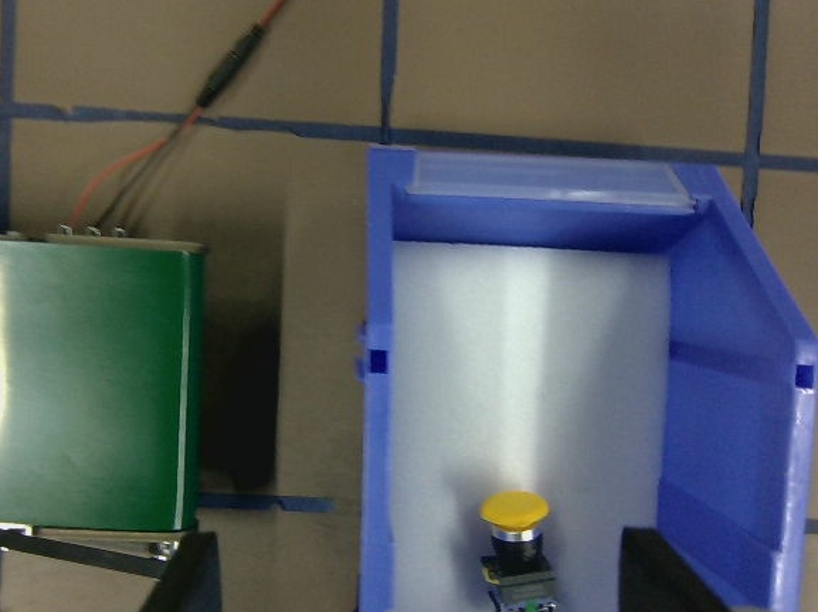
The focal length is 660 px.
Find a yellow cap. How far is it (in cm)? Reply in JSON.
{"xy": [513, 510], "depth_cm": 38.1}
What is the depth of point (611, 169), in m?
0.377
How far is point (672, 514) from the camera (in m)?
0.391
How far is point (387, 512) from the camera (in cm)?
28.9
